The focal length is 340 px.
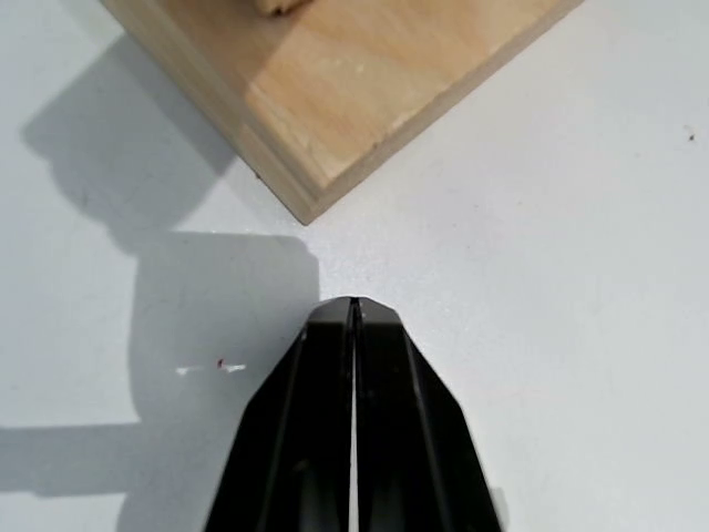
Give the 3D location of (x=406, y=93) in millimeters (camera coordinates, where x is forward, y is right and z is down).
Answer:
(87, 13, -50)

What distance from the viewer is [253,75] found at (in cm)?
7.8

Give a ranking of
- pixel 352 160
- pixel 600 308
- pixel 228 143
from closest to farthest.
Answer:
1. pixel 352 160
2. pixel 228 143
3. pixel 600 308

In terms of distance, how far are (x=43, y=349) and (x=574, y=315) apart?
16.8 centimetres

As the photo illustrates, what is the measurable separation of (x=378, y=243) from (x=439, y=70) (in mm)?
51

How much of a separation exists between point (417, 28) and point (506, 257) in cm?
7.7

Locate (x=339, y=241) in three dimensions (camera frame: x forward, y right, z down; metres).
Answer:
(0.109, -0.005, -0.015)

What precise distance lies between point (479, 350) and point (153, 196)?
0.114m

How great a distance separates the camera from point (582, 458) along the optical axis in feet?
0.396

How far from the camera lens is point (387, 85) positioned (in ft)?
0.282

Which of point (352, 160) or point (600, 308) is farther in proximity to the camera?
point (600, 308)

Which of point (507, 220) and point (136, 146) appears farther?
point (507, 220)

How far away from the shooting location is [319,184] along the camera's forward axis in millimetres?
80

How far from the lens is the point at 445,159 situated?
0.394 ft

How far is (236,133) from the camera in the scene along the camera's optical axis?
9.3cm

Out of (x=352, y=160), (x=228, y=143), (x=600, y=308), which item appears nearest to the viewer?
(x=352, y=160)

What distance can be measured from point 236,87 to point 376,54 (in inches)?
1.43

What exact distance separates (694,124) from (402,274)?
155 millimetres

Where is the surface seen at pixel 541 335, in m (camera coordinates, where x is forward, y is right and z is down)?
(0.121, 0.067, 0.018)

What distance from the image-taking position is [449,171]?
12.0 centimetres

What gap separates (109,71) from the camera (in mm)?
99

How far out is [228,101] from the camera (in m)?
0.083
